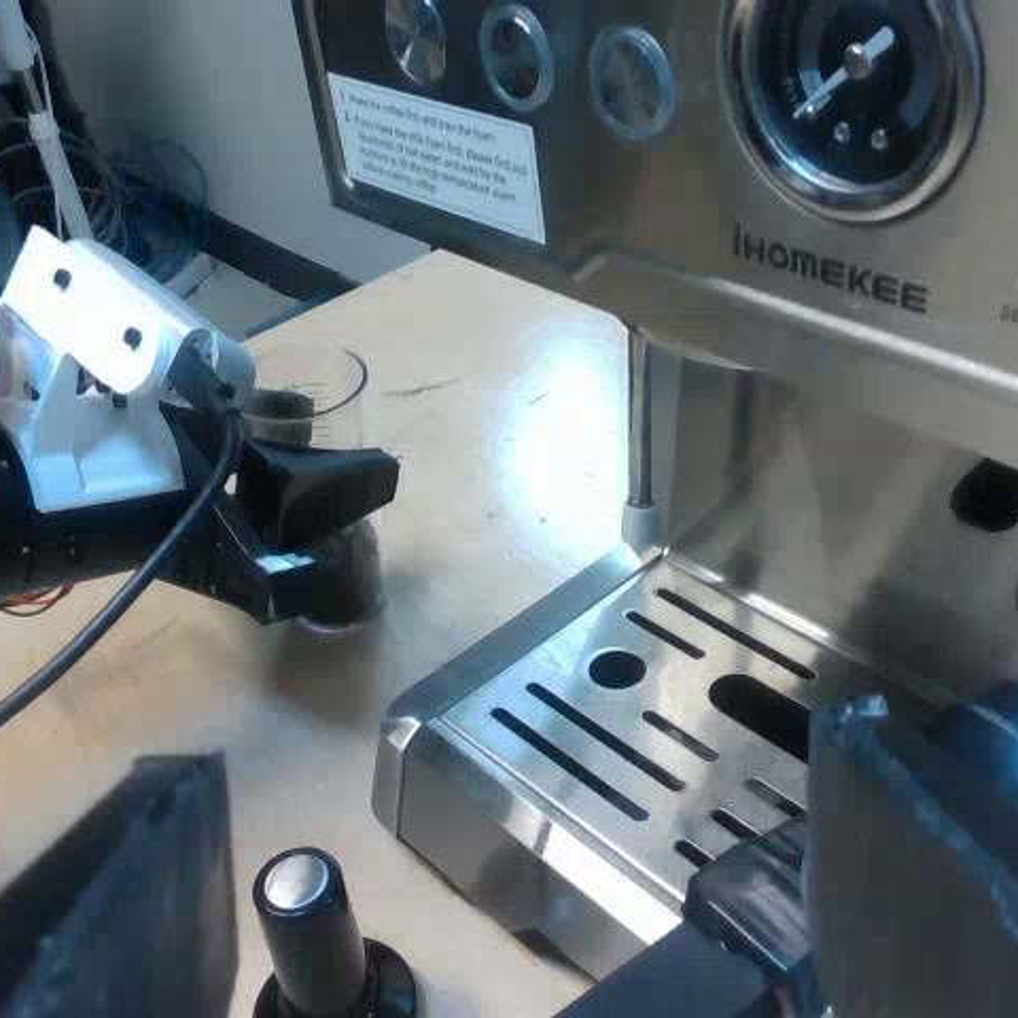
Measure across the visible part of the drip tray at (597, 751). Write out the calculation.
Physical size ≈ 13.5 cm
Opposite edges: (454, 886), (761, 615)
Apparent size = sqrt((761 - 454)^2 + (886 - 615)^2) = 409 px
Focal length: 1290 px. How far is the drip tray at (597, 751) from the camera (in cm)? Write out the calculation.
Depth = focal length * physical size / apparent size = 1290 * 13.5 / 409 = 42.6 cm
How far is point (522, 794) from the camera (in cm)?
38.8
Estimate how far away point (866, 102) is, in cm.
19.6
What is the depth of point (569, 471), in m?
0.618
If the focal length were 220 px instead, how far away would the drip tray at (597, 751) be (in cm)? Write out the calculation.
Depth = focal length * physical size / apparent size = 220 * 13.5 / 409 = 7.3 cm
